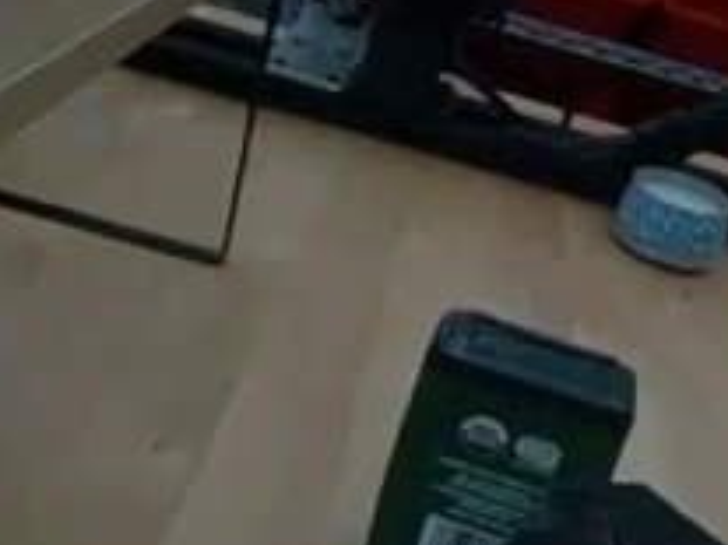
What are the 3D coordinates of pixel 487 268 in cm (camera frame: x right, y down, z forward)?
(6.2, -0.1, 56.6)

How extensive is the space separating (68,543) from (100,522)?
0.01 m

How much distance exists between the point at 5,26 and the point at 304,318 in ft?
0.81

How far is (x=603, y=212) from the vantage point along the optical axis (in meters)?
0.68

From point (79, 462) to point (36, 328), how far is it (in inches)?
3.14

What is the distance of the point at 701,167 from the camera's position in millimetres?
756

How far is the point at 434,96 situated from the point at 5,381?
37.4 cm

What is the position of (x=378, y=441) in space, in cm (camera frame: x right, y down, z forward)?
(0.6, 6.0, 40.7)

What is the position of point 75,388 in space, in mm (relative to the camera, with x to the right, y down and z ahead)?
(-95, 40, 395)

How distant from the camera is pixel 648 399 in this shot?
0.48 meters

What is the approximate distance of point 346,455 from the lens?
39.6 centimetres

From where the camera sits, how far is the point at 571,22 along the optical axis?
6.970 ft

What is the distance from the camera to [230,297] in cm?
47.7

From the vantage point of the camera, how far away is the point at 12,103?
8.69 inches

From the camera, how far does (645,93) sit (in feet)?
7.16

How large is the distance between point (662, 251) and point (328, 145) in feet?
0.66

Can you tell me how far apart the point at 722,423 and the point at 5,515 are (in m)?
0.29

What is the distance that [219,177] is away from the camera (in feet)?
1.93
